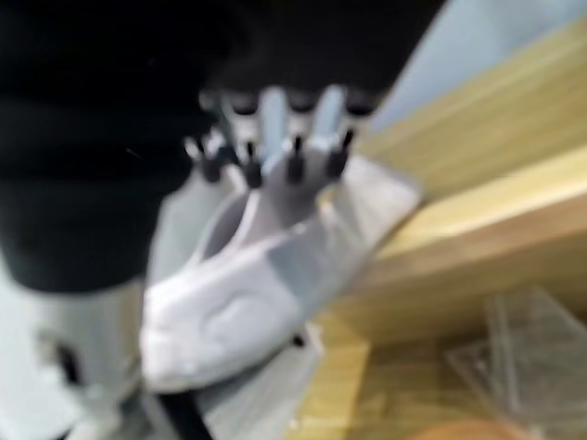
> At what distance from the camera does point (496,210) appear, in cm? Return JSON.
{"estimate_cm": 14.0}
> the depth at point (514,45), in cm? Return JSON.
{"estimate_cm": 31.6}
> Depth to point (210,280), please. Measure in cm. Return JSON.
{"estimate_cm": 17.0}
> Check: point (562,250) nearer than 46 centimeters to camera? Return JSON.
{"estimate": true}
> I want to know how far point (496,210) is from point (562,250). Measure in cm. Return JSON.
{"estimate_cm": 23.1}
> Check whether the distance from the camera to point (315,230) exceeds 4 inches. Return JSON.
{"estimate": true}
